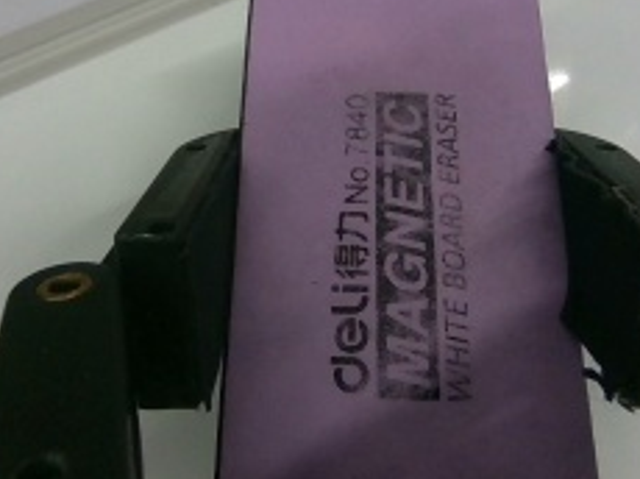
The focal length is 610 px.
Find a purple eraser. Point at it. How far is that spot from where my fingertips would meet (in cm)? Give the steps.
Where the fingertips would meet: at (388, 196), depth: about 11.4 cm
Purple eraser: at (404, 357), depth: about 7.7 cm
Ahead = object depth - fingertip depth = 7.7 - 11.4 = -3.7 cm
Right of the fingertips: about -0.1 cm
Down from the fingertips: about 1.8 cm
Distance = sqrt(ahead^2 + right^2 + down^2) = sqrt((-3.7)^2 + (-0.1)^2 + 1.8^2) = 4.1 cm
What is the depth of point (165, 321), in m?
0.068
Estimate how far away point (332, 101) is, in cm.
9.0
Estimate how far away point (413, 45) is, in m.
0.094
